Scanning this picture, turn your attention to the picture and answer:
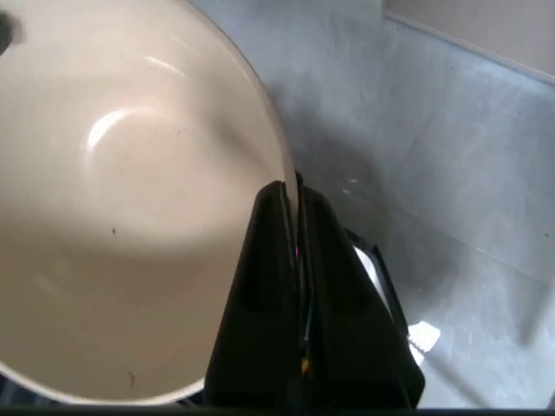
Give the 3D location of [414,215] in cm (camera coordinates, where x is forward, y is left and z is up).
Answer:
(64.8, -22.8, -1.2)

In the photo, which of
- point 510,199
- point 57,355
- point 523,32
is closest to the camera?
point 57,355

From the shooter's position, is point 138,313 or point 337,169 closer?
point 138,313

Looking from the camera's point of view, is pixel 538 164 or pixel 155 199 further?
pixel 538 164

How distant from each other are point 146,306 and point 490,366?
26.60 inches

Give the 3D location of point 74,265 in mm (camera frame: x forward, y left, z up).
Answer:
(171, 93, -26)

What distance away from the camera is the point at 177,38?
136mm

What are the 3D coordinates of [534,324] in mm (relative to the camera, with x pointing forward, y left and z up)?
(617, -406, -184)

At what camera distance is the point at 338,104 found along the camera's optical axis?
654mm

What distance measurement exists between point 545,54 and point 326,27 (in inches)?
12.77

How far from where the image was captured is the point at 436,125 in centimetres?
61.8

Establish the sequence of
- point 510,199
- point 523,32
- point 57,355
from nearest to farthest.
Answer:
point 57,355
point 523,32
point 510,199

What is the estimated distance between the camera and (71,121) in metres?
0.171

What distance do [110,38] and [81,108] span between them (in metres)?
0.038

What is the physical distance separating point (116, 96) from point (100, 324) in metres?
0.100

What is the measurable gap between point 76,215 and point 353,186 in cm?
54.3

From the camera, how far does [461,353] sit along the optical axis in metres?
0.661

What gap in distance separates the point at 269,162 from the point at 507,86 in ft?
1.932

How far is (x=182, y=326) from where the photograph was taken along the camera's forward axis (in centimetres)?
15.4

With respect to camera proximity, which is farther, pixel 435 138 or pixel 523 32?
pixel 435 138

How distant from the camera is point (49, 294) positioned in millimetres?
160

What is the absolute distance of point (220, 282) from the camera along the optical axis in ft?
0.528

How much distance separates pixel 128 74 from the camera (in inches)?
6.29
